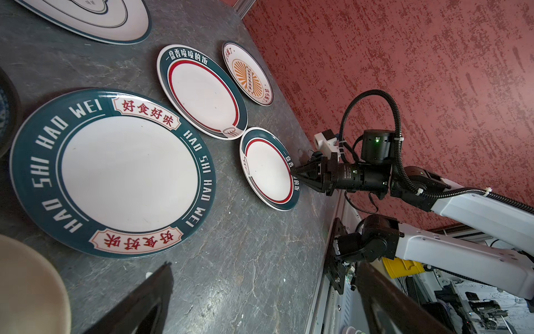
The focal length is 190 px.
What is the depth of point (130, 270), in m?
0.18
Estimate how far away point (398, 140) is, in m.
0.36
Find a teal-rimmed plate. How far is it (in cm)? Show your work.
Location: (112, 166)
Edges: (107, 257), (118, 90)
Size in pixels = √((118 - 107)² + (257 - 90)²) = 167 px
True size ≈ 17.0 cm
Distance from the camera = focal length × true size / size in pixels = 190 × 17.0 / 167 = 19.3 cm
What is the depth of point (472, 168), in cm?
57.1
